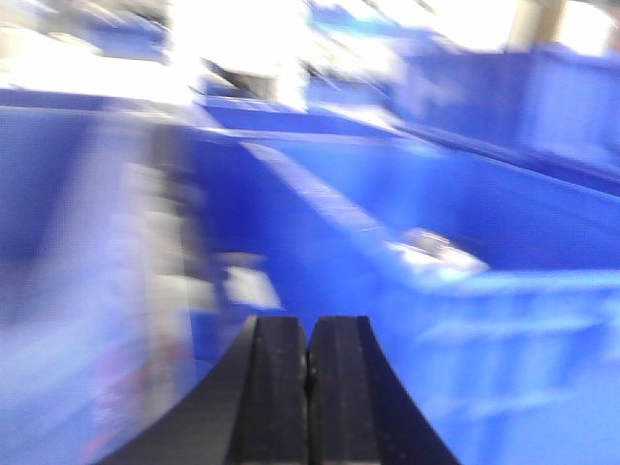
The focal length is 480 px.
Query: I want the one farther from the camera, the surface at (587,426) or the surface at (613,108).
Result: The surface at (613,108).
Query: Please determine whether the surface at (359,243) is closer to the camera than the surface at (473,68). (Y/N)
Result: Y.
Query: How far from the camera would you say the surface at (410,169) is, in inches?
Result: About 26.9 in.
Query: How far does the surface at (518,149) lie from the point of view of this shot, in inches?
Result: About 30.2 in.
